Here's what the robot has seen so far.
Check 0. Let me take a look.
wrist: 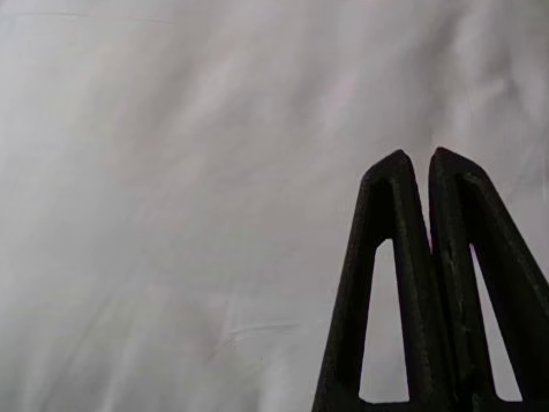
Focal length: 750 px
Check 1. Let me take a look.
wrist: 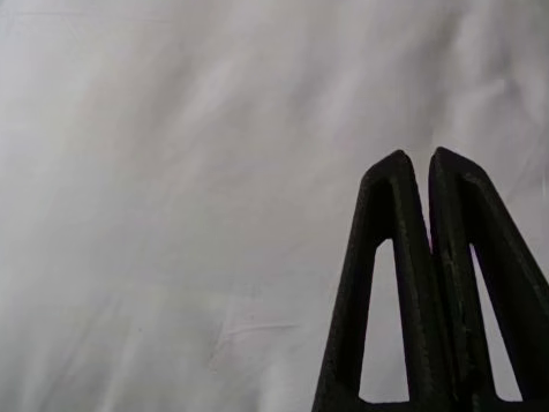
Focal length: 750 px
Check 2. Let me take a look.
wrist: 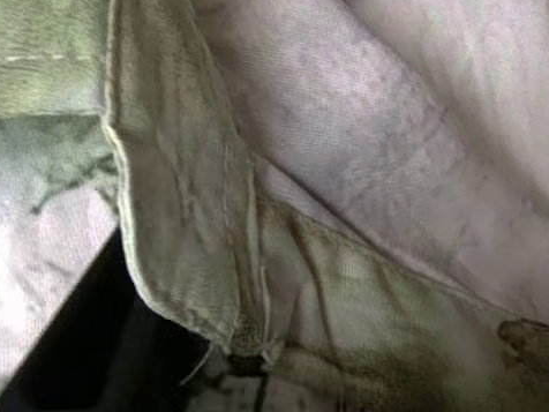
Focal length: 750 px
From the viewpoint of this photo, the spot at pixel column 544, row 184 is 162 mm away.
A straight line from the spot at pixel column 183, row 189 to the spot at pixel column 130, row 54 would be 18 mm long.
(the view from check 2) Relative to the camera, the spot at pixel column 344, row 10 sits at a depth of 138 mm.
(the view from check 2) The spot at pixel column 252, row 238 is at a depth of 112 mm.
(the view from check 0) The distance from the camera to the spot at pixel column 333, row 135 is 353 mm.
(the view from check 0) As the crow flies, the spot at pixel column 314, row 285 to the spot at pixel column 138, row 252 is 72 mm.
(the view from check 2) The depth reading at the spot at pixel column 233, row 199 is 110 mm.
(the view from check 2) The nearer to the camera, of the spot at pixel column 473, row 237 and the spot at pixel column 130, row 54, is the spot at pixel column 130, row 54.
